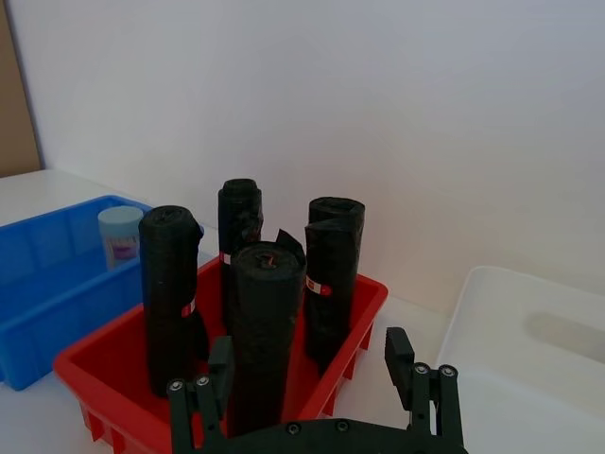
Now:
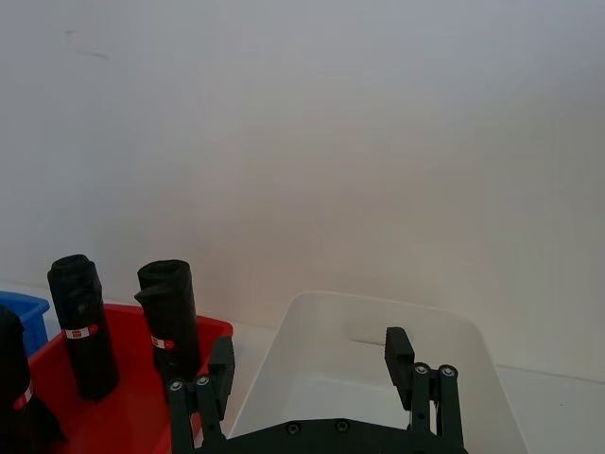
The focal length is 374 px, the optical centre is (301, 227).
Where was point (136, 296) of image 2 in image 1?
[306, 228]
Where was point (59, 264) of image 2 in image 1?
[231, 183]
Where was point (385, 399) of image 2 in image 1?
[570, 421]
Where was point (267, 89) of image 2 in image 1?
[480, 16]
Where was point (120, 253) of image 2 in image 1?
[270, 195]
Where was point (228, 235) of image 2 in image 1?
[390, 190]
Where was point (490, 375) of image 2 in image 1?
out of view
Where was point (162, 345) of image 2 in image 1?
[317, 290]
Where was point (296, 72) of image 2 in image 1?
out of view
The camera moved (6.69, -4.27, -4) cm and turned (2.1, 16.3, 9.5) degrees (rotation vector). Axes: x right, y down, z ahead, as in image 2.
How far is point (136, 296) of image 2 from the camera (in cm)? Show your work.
Same point in image 1: (306, 228)
Lens distortion: small
Without the rotation = (306, 228) rotated by (-2.1, -16.3, -9.5) degrees = (199, 250)
Shift in x = 199 - 136 = 63 px
Pixels from centre = 199 - 301 = -102 px
Depth = (focal length · move right - pixels from centre · move ahead) / shift = (374 · 6.69 - (-102) · (-4)) / 63 = (2502.06 - 408) / 63 = 2094.06 / 63 = 33.2 cm
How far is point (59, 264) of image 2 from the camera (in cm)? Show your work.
Same point in image 1: (231, 183)
Lens distortion: small
Without the rotation = (231, 183) rotated by (-2.1, -16.3, -9.5) degrees = (106, 216)
Shift in y = 216 - 264 = -48 px
Pixels from centre = 216 - 227 = -11 px
Depth = (focal length · move down - pixels from centre · move ahead) / shift = (374 · (-4.27) - (-11) · (-4)) / (-48) = (-1596.98 - 44) / (-48) = -1640.98 / (-48) = 34.2 cm
